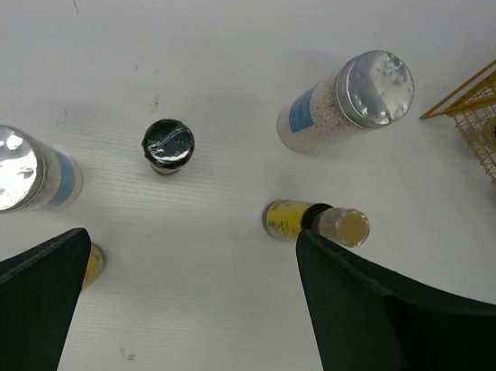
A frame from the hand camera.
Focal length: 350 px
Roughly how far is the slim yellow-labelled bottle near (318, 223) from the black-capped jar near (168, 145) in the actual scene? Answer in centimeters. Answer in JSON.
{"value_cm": 13.3}

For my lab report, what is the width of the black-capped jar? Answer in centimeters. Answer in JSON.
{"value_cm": 4.0}

